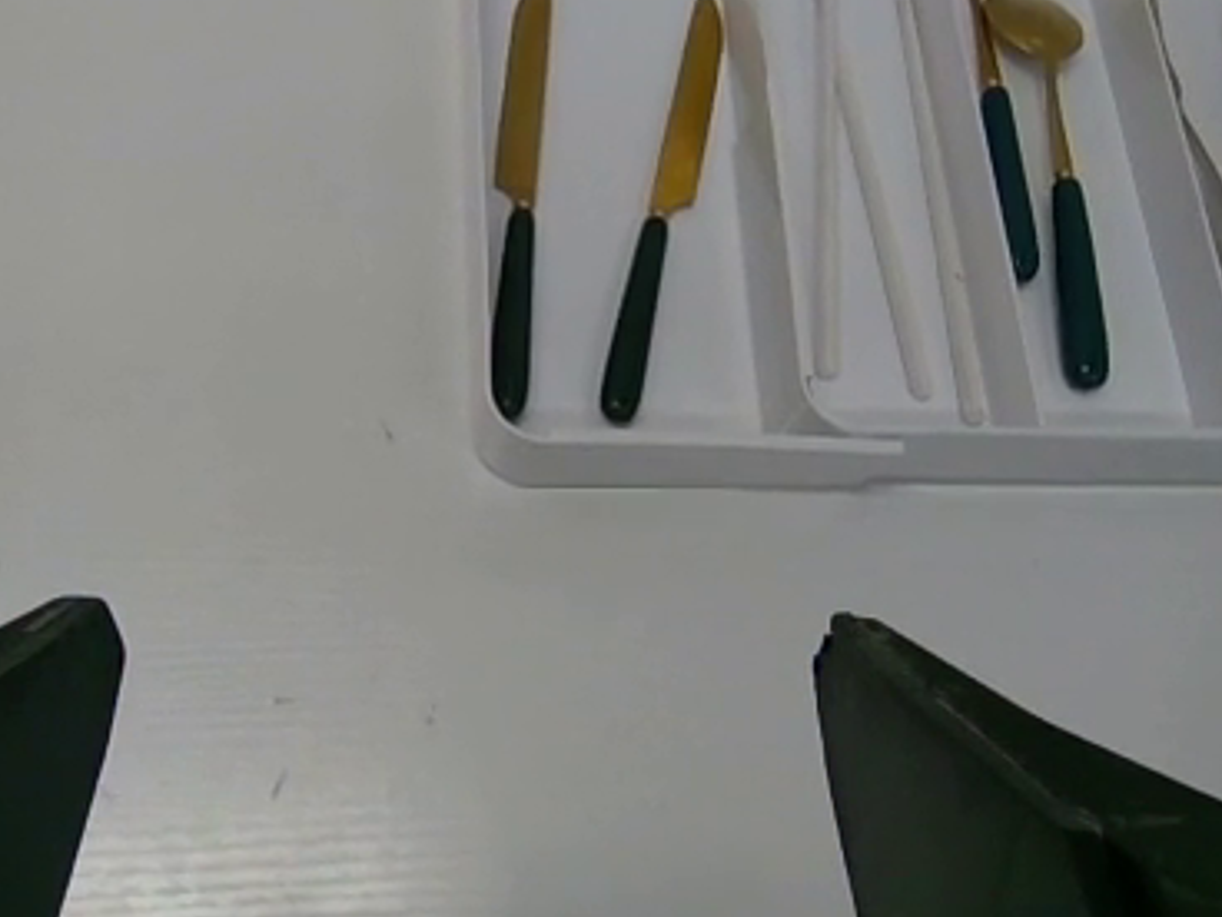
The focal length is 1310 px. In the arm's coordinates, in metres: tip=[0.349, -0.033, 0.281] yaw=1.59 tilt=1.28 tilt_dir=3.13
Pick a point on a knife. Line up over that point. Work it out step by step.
Knife: pixel (679, 177)
Spot straight below the gripper: (390, 881)
Offset right in the picture ≈ 0.093 m
Offset up in the picture ≈ 0.250 m
Picture right, in the arm's axes = (cos(yaw), sin(yaw)) = (cos(1.59), sin(1.59)) = (-0.019, 1.000)
Picture up, in the arm's axes = (-sin(yaw), cos(yaw)) = (-1.000, -0.019)
Move = offset right × picture right + offset up × picture up = 0.093 × (-0.019, 1.000) + 0.250 × (-1.000, -0.019) = (-0.252, 0.088) m
Target = tip + move = (0.349, -0.033) + (-0.252, 0.088) = (0.097, 0.055) m
Distance to move = √((-0.252)² + 0.088²) = 0.267 m
Lined up before the move (within 0.02 m)? 0.267 ≥ 0.02, so no
